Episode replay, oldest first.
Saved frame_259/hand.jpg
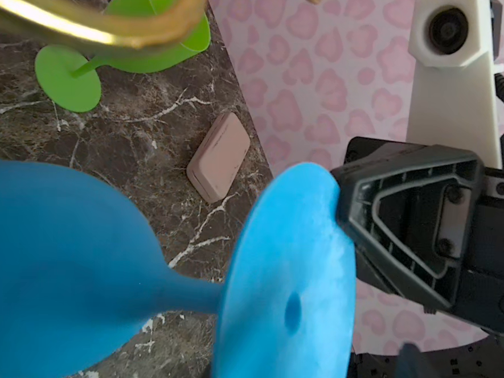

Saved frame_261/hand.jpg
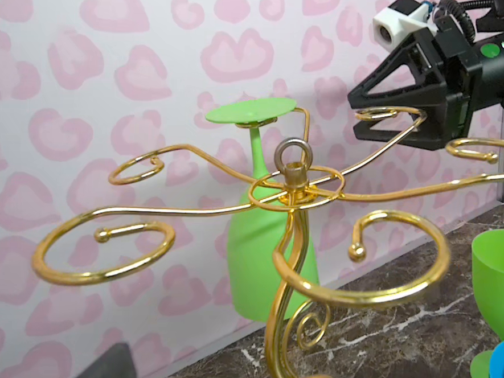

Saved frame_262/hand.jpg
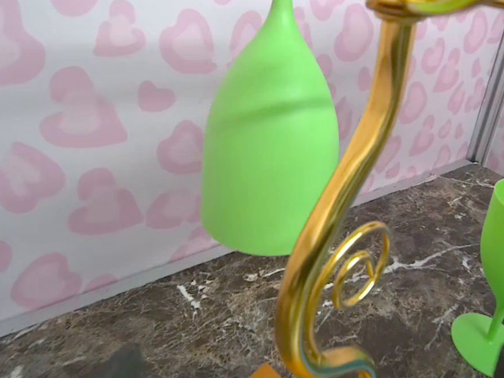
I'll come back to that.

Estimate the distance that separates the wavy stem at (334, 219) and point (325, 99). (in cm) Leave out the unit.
11.0
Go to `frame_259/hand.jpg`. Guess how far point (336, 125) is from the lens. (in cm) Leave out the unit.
79.8
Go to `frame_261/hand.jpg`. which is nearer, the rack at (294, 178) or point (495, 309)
rack at (294, 178)
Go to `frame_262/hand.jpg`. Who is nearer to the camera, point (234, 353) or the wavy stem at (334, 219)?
wavy stem at (334, 219)
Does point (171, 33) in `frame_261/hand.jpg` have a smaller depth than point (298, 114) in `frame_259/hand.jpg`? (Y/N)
Y
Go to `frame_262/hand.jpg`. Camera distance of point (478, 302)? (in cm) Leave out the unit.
42.8
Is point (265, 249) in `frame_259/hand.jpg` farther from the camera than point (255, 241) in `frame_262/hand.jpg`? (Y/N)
N
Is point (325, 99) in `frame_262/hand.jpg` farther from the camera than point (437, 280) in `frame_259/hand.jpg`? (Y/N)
Y
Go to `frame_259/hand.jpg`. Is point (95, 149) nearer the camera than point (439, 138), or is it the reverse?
point (439, 138)
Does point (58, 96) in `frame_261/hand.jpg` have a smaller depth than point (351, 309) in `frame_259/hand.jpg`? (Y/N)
N
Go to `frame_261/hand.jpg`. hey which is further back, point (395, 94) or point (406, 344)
point (406, 344)
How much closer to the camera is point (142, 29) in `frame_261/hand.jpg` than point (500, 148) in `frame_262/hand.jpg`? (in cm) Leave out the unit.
28.3
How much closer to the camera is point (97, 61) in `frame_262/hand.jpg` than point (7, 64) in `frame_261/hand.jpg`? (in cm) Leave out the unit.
5.9
